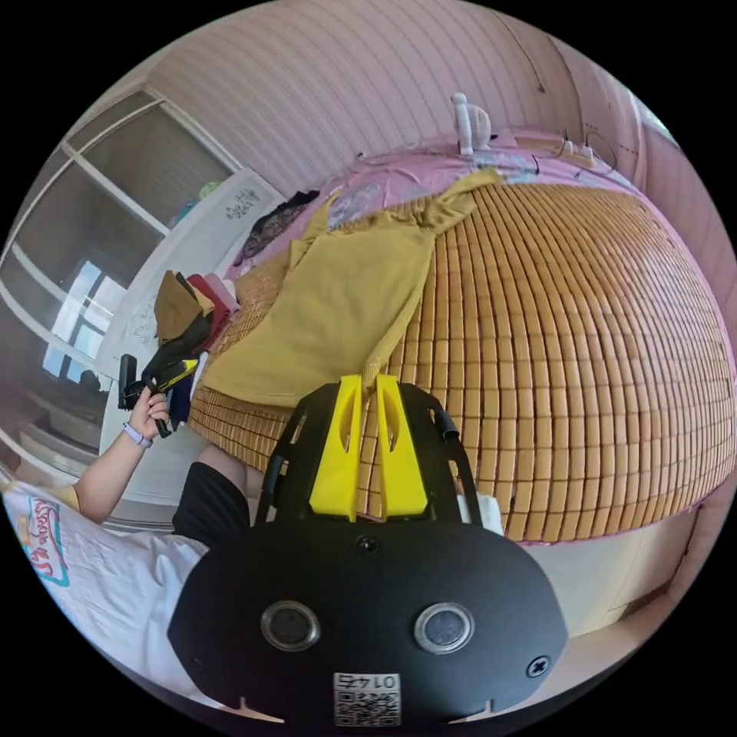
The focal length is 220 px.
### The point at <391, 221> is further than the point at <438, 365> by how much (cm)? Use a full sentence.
Depth-wise, the point at <391, 221> exceeds the point at <438, 365> by 20.5 centimetres.

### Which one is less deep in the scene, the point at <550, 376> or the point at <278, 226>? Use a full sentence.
Of the point at <550, 376> and the point at <278, 226>, the camera is closer to the point at <550, 376>.

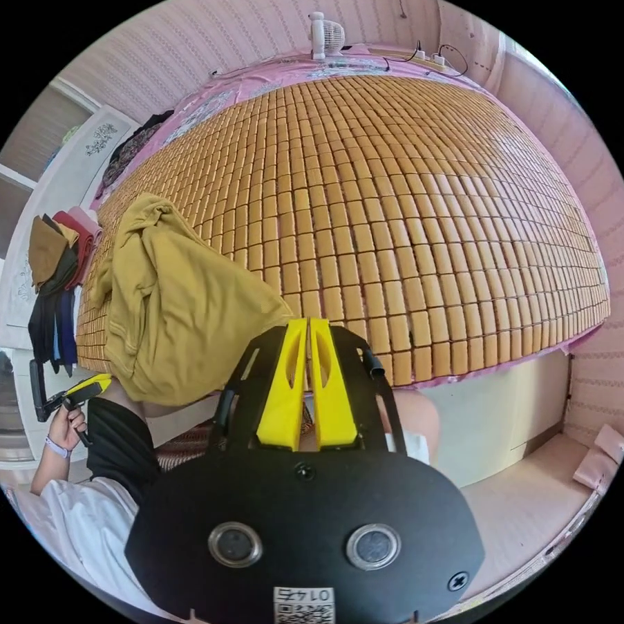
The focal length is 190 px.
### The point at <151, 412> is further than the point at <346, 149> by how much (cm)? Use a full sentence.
Depth-wise, the point at <151, 412> exceeds the point at <346, 149> by 13.0 centimetres.

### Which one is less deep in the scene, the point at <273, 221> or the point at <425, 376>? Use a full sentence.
Of the point at <273, 221> and the point at <425, 376>, the camera is closer to the point at <425, 376>.

